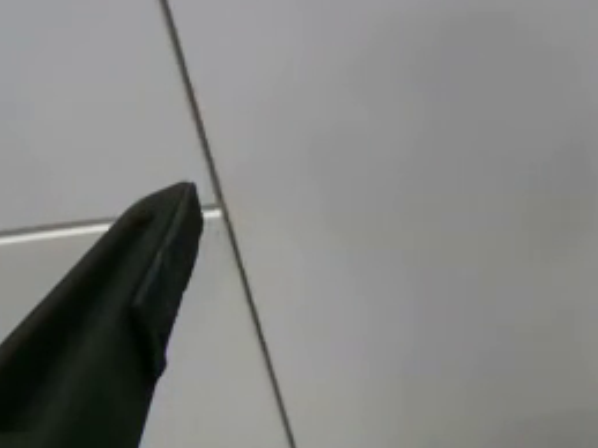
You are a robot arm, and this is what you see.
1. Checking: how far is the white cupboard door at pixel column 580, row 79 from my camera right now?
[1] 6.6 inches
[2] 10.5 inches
2
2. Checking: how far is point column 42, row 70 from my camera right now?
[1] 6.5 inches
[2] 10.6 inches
2
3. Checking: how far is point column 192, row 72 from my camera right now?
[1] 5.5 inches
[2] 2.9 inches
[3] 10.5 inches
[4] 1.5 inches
3
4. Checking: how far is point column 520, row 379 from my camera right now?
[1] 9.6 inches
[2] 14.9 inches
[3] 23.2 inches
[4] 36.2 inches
2
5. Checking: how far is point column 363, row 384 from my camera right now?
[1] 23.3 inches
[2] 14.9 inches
2
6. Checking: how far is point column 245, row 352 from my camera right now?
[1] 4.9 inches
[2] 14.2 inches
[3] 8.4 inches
2
